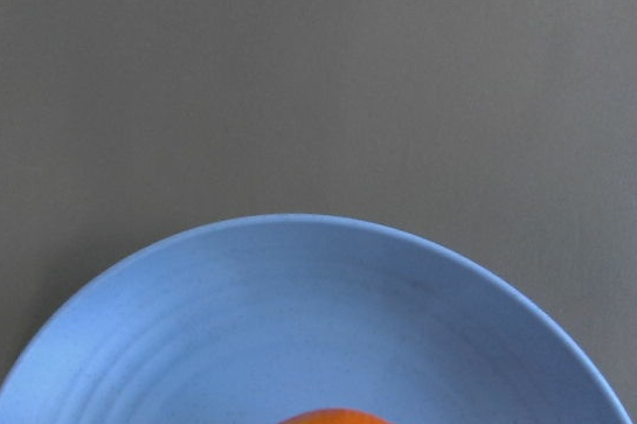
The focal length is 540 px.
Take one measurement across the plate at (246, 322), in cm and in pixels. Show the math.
True size ≈ 18.8 cm
Opposite edges: (14, 367), (594, 367)
Size in the image = 594 - 14 = 580 px
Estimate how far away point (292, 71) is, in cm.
20.8
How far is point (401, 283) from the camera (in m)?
0.183
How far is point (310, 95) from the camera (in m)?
0.207
